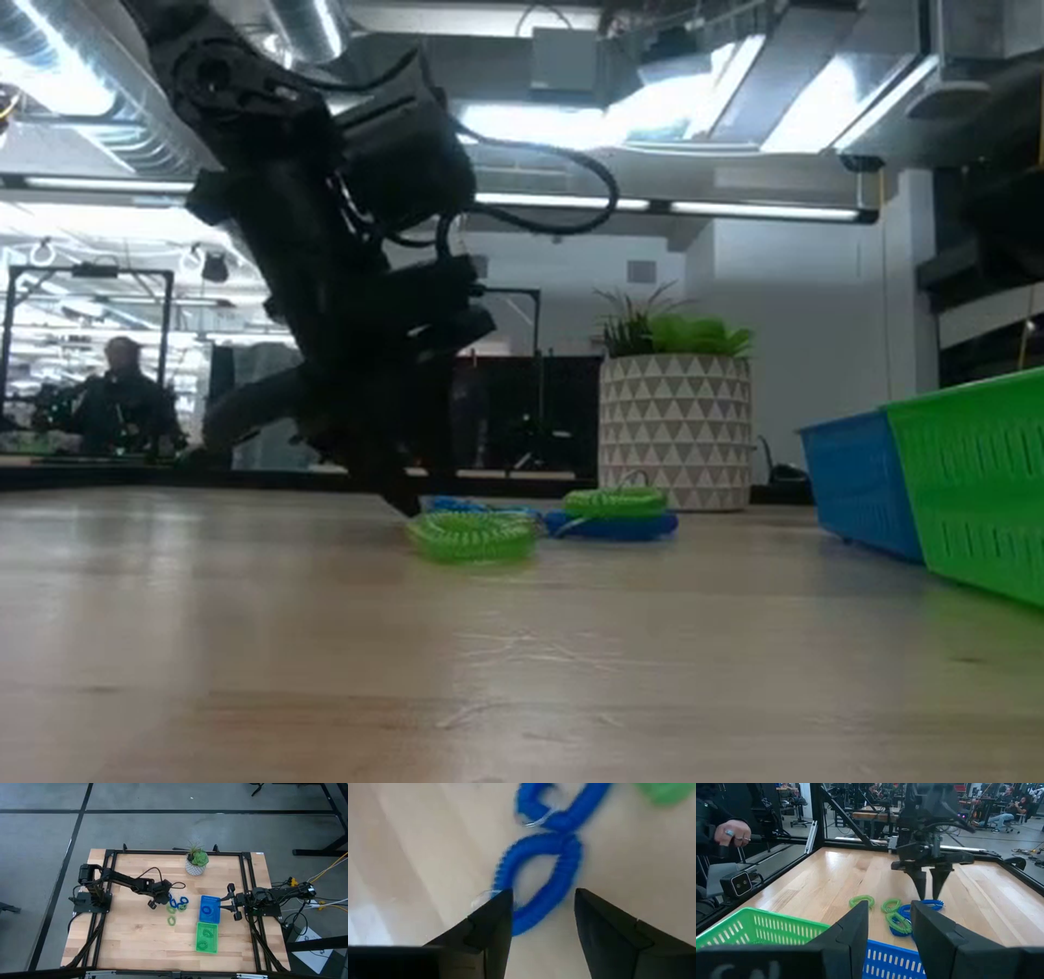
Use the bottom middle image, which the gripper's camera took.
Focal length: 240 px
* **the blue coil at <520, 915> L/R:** left
